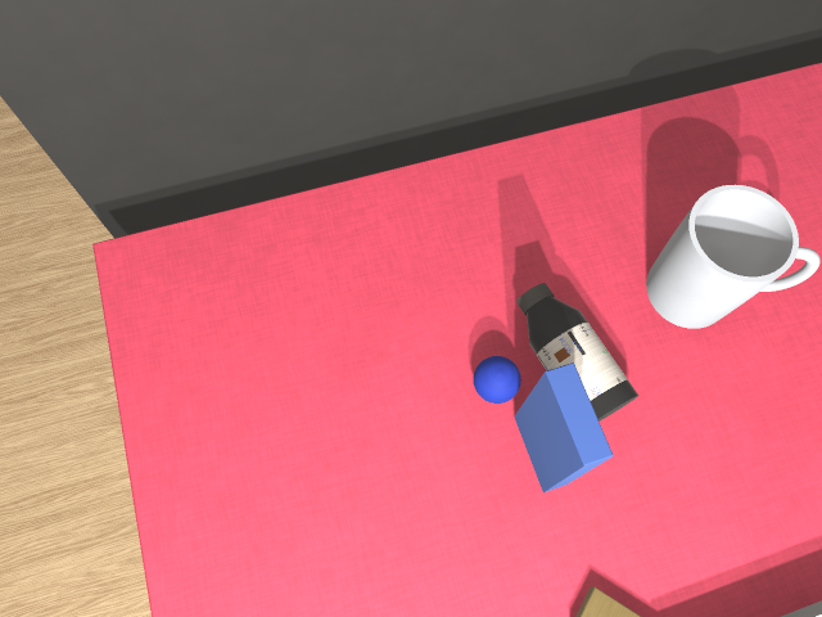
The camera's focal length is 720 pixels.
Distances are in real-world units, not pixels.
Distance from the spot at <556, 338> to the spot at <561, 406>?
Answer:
around 12.1 cm
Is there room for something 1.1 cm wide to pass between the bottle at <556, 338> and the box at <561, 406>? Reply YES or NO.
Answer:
YES
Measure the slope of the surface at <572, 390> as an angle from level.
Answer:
around 0 deg
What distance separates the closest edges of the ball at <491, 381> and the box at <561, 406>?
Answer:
around 1.2 cm
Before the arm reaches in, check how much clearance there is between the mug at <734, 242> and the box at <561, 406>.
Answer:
around 14.2 cm
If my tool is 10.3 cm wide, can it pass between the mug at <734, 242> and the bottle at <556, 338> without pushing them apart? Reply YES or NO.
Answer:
NO
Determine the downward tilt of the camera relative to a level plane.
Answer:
around 69 deg
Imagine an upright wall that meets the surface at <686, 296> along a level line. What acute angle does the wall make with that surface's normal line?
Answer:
around 88 deg
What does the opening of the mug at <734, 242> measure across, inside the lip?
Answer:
around 7.5 cm
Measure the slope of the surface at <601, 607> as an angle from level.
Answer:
around 0 deg
